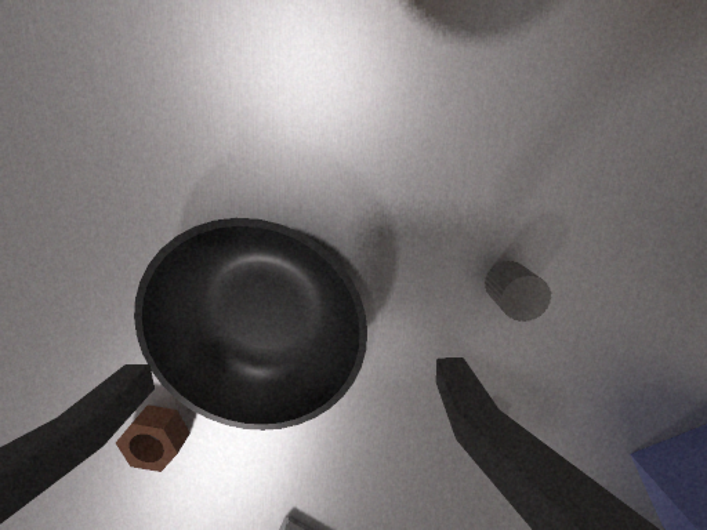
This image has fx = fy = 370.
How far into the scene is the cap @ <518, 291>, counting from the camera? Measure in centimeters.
13.9
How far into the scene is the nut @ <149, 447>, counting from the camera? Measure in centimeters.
18.3
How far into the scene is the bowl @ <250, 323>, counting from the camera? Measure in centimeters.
16.4
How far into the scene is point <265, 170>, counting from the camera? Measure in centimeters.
14.8
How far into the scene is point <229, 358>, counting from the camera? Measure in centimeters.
16.7
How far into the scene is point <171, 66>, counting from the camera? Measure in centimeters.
13.8
